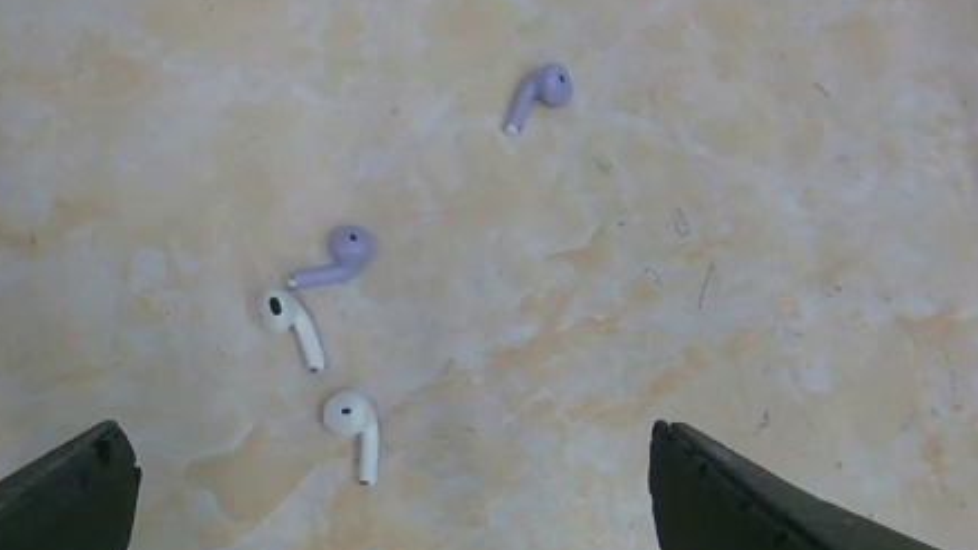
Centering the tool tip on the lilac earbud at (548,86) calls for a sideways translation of 5.7cm right.
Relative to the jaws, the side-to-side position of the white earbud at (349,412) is 1.5cm left.
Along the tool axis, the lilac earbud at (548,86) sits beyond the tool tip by 20.2cm.
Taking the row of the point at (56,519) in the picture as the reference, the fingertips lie above it.
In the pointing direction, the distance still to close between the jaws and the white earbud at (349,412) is 9.1cm.
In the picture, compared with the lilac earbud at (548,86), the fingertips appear lower.
